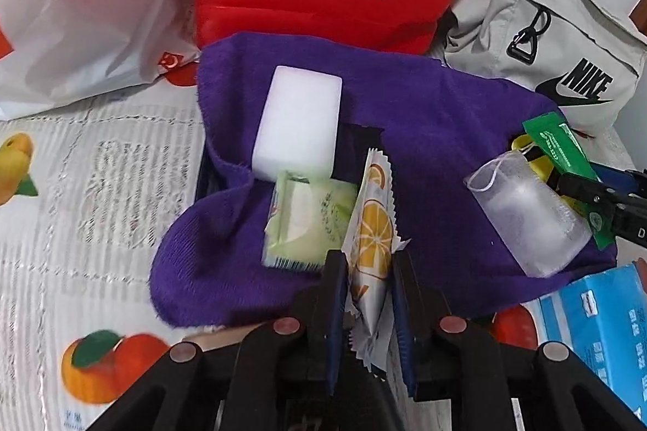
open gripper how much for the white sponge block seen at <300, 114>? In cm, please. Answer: 5 cm.
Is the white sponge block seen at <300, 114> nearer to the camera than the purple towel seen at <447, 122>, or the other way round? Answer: The white sponge block.
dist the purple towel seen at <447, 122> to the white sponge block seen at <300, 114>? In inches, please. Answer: 6 in.
